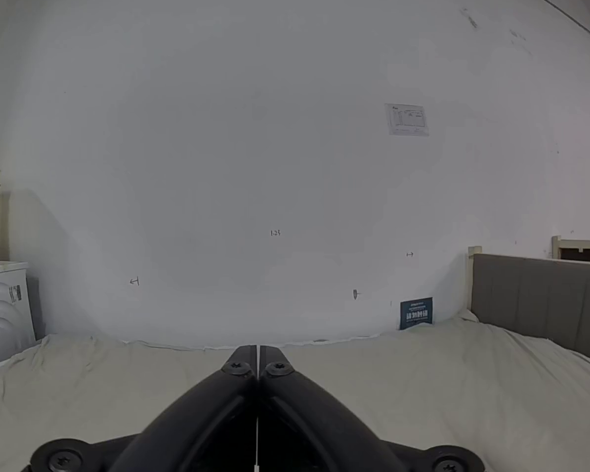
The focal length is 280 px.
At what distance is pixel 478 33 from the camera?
51.75 inches

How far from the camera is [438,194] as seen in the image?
4.155 ft

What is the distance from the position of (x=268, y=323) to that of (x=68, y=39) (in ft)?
6.530

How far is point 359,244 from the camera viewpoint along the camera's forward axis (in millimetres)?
1224

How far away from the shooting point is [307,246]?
119.9cm

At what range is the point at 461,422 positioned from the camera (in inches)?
19.32

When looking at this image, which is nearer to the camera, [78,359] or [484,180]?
[78,359]

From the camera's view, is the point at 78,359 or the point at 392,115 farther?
the point at 392,115

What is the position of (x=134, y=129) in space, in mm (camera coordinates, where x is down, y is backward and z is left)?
(-496, -1104, 738)

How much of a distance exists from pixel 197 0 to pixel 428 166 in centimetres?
150.8

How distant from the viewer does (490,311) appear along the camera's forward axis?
1.020 metres

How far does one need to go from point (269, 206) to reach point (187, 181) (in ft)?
1.220

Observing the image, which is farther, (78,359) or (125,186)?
(125,186)

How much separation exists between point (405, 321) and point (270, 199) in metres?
0.848

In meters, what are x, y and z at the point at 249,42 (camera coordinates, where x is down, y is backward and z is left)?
(-0.945, -1.152, 0.200)

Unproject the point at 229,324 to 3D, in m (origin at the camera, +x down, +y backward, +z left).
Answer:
(0.390, -1.164, 0.278)

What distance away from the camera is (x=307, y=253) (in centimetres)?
119.9

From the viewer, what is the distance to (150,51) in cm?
109.5

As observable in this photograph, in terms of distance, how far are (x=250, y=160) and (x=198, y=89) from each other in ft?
1.420

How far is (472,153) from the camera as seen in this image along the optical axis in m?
1.289

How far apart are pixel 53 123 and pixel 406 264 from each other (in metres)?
1.960
